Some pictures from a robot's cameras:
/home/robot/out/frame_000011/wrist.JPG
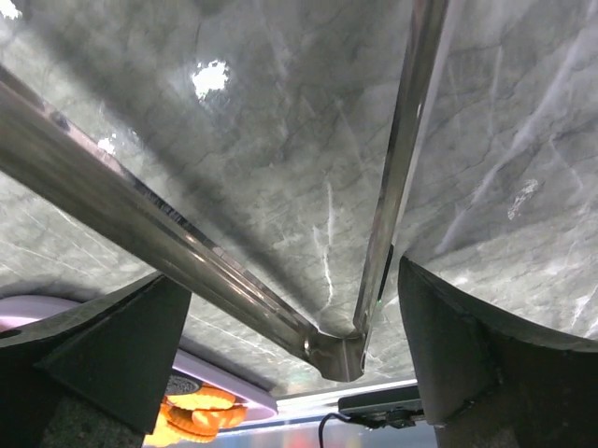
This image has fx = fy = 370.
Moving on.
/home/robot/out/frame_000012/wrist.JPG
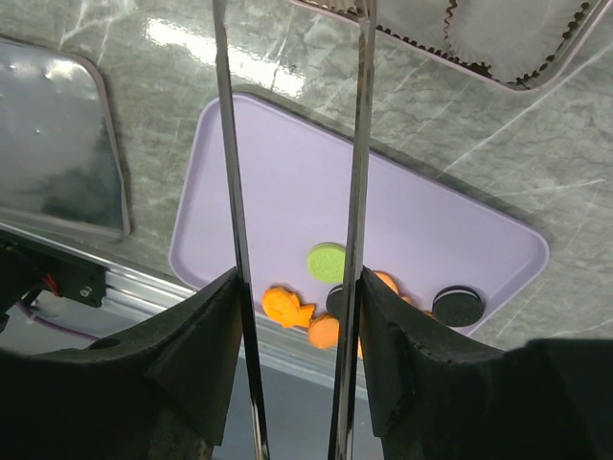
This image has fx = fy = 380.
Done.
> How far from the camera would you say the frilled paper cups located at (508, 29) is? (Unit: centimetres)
23
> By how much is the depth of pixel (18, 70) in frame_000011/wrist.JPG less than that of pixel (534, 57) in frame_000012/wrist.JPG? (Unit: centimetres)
13
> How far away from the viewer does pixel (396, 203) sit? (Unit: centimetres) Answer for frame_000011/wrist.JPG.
12
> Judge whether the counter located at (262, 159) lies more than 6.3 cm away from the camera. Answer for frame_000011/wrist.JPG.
Yep
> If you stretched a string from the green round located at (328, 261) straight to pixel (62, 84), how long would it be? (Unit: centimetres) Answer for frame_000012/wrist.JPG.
27
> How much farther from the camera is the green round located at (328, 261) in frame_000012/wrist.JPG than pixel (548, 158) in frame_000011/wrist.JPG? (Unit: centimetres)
25
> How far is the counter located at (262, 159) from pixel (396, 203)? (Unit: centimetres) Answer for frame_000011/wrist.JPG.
5
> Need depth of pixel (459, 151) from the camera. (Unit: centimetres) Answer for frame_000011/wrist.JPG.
10
